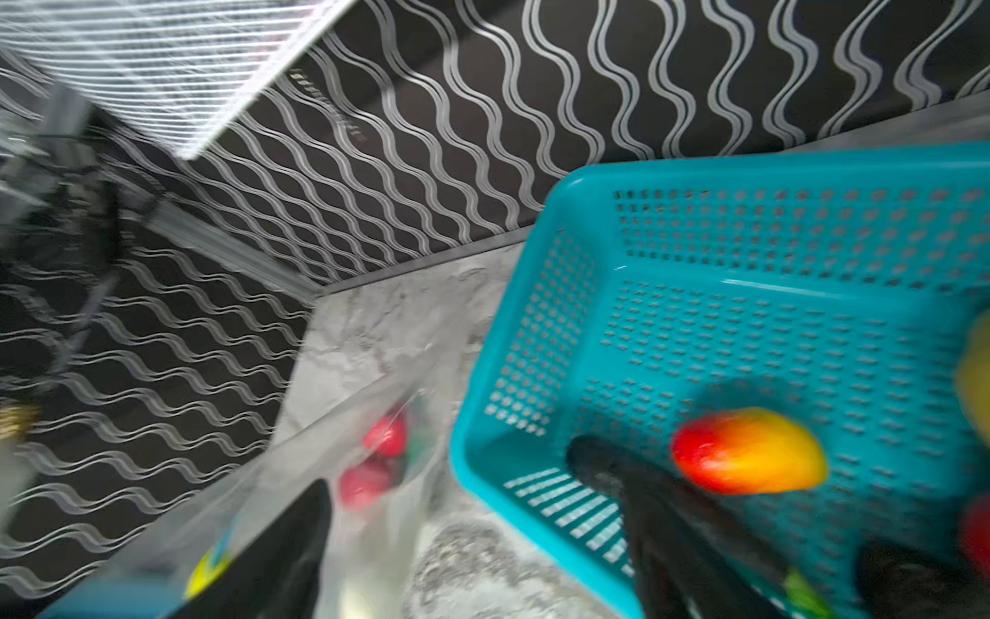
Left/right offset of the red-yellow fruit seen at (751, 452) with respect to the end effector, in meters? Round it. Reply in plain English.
Measured left/right from the fingertips, the red-yellow fruit seen at (751, 452) sits 0.17 m right.
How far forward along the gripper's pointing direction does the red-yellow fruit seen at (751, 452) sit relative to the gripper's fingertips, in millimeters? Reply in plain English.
Along the gripper's pointing direction, the red-yellow fruit seen at (751, 452) lies ahead of the fingertips by 88 mm.
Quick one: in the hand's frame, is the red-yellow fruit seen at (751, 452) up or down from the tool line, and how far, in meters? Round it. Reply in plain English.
The up/down move of the end effector in its own frame that lines it up with the red-yellow fruit seen at (751, 452) is 0.09 m down.
